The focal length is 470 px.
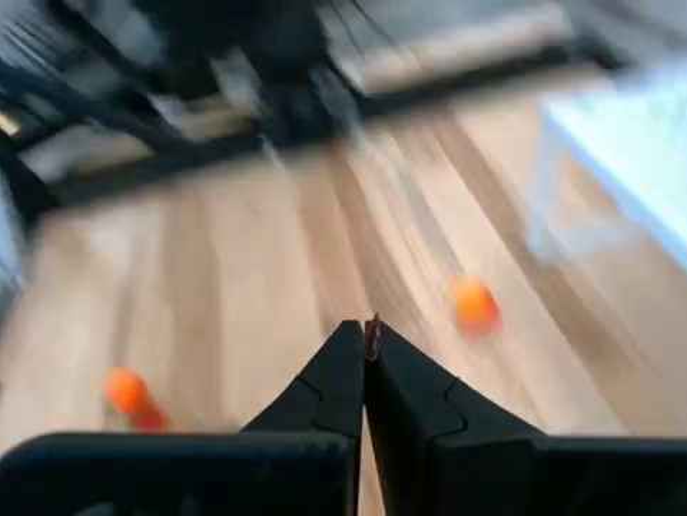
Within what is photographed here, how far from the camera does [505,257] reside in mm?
412

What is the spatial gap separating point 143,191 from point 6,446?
1.066ft

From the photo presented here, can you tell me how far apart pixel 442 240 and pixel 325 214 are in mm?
127

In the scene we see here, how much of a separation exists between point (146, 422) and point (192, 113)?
0.494 m

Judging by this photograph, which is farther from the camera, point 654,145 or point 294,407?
point 654,145

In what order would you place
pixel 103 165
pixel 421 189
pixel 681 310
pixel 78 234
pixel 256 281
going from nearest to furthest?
pixel 681 310, pixel 256 281, pixel 421 189, pixel 78 234, pixel 103 165

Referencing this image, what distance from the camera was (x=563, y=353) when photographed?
1.125 ft

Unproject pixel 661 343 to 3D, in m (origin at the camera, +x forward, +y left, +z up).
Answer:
(0.337, -0.224, -0.060)

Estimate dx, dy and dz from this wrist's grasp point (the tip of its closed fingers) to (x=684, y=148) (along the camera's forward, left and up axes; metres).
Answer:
(0.159, -0.186, 0.080)

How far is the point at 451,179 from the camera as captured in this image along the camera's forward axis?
49.6 cm

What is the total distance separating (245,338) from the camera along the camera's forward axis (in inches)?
15.63

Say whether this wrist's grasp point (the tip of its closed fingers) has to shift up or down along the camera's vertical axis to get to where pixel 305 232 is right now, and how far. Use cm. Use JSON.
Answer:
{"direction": "up", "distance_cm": 4.5}

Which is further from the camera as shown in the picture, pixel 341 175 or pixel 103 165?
pixel 103 165

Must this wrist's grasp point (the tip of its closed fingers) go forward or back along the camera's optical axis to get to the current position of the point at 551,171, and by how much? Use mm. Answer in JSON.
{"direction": "forward", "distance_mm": 226}

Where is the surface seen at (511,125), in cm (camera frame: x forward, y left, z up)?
(54.2, -19.2, 15.2)

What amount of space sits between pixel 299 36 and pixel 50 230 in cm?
38.3

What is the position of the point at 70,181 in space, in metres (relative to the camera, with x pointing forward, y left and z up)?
(0.596, 0.363, 0.102)

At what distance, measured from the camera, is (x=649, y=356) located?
33.2cm

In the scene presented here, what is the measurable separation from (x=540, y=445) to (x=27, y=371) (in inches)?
19.28

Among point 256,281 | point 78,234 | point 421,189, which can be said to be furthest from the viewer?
point 78,234

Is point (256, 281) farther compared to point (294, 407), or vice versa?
point (256, 281)

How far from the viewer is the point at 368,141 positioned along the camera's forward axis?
1.869 feet

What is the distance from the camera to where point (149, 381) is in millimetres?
382

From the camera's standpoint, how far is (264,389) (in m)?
0.360

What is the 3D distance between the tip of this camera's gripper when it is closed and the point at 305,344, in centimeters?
28.1

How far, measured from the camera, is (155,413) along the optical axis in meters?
0.354

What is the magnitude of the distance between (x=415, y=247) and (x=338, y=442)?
1.342ft
